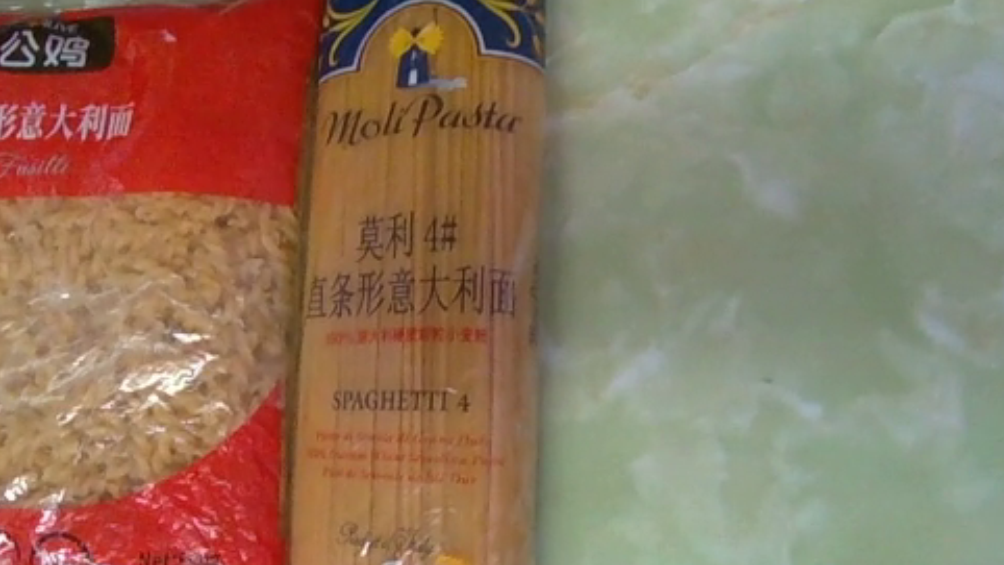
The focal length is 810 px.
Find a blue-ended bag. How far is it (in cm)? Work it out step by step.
Location: (415, 351)
Opposite edges: (301, 336), (536, 341)
Size in the image = √((536 - 301)² + (341 - 336)²) = 235 px
Physical size ≈ 7.5 cm
Depth = focal length · physical size / size in the image = 810 · 7.5 / 235 = 25.9 cm
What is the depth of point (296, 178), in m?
0.279
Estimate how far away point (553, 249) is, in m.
0.272
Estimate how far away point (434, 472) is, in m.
0.234
